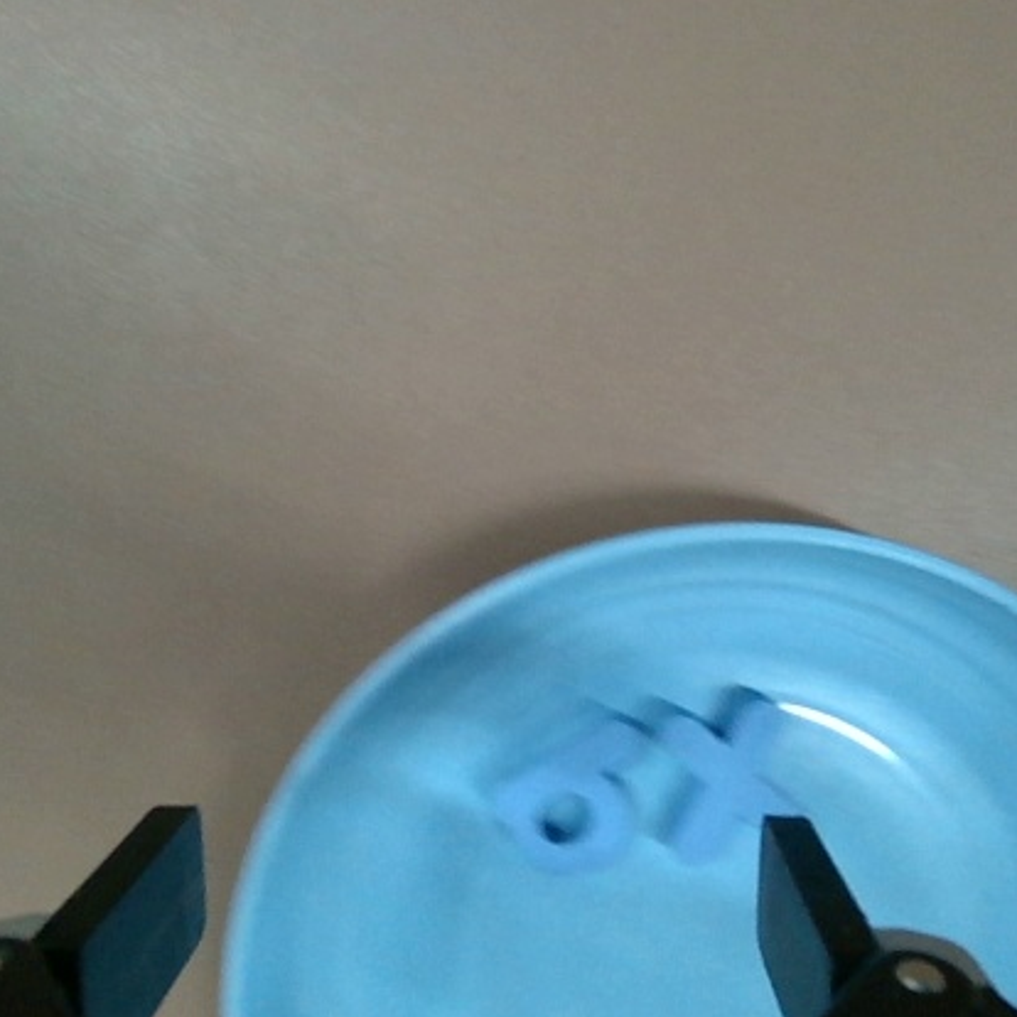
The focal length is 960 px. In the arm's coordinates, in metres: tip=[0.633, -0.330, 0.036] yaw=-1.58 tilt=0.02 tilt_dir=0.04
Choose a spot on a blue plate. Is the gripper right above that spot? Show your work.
Blue plate: pixel (1003, 802)
Where the gripper would land: (493, 793)
Error right in the image ~ 0.105 m
Error up in the image ~ -0.005 m
Image right, in the arm's axes = (cos(yaw), sin(yaw)) = (cos(-1.58), sin(-1.58)) = (-0.009, -1.000)
Image up, in the arm's axes = (-sin(yaw), cos(yaw)) = (1.000, -0.009)
Move = error right * image right + error up * image up = 0.105 * (-0.009, -1.000) + (-0.005) * (1.000, -0.009) = (-0.006, -0.105) m
New position = tip + move = (0.633, -0.330) + (-0.006, -0.105) = (0.627, -0.435) m
Distance to move = sqrt((-0.006)**2 + (-0.105)**2) = 0.105 m
Lined up (within 0.02 m)? 0.105 >= 0.02, so no
